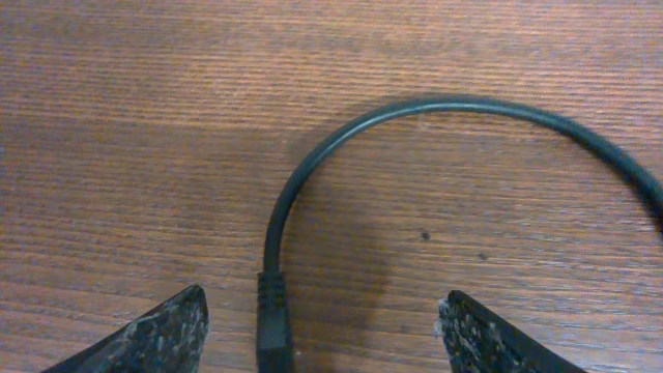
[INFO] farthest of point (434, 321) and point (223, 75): Point (223, 75)
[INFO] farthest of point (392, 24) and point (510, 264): Point (392, 24)
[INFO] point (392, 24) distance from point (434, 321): 0.127 m
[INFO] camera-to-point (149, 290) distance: 0.132 m
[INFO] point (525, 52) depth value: 0.144 m
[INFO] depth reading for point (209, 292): 0.130 m
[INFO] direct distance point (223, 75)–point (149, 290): 0.096 m
